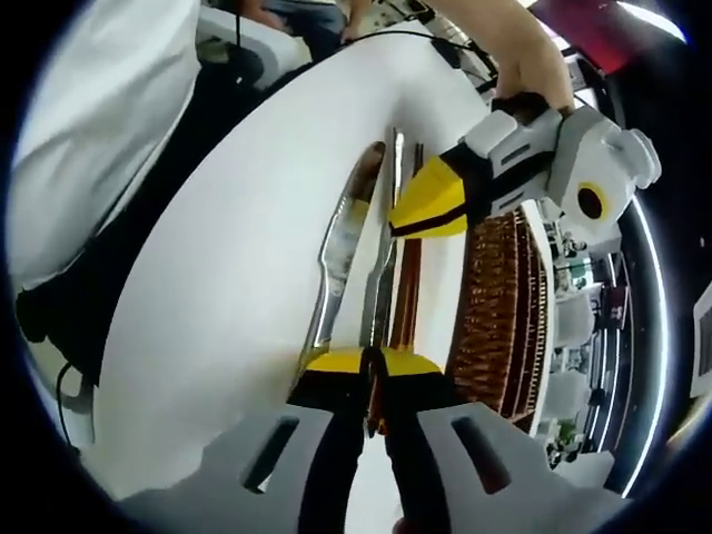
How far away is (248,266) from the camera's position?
0.092 metres

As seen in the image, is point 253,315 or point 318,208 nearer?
point 253,315

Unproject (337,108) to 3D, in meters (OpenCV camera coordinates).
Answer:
(-0.022, -0.098, 0.143)

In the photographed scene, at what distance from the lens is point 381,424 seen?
0.118 metres

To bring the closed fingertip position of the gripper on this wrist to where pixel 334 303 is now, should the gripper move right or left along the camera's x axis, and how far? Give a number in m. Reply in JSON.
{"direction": "left", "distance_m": 0.029}

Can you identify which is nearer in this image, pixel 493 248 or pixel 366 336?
pixel 366 336

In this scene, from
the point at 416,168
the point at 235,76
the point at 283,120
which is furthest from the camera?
the point at 235,76

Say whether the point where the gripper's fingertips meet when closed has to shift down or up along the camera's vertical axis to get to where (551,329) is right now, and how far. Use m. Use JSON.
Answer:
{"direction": "down", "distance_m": 0.263}

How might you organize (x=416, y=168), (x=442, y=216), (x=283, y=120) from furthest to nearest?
(x=416, y=168), (x=442, y=216), (x=283, y=120)

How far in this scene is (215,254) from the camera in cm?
8.3

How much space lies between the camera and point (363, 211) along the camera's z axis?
0.139 metres

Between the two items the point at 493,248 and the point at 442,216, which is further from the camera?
the point at 493,248

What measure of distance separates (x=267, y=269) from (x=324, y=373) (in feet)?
0.165

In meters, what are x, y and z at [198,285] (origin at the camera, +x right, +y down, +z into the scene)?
(-0.068, 0.014, 0.076)

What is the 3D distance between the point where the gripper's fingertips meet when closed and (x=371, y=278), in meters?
0.041

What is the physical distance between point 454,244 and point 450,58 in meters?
0.492

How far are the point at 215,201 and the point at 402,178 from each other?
130mm

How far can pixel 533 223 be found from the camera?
596 millimetres

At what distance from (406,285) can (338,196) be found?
69mm

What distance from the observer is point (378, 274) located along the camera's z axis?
138 millimetres

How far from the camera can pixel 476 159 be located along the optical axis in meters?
0.114

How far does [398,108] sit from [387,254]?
147 millimetres

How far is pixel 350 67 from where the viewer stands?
0.163 meters

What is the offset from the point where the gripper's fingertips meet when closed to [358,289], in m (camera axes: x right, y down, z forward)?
(-0.017, -0.033, 0.000)

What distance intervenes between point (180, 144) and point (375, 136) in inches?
7.37

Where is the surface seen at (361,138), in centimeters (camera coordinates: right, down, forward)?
(-0.5, -7.7, 15.2)

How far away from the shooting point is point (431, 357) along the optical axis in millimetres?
160
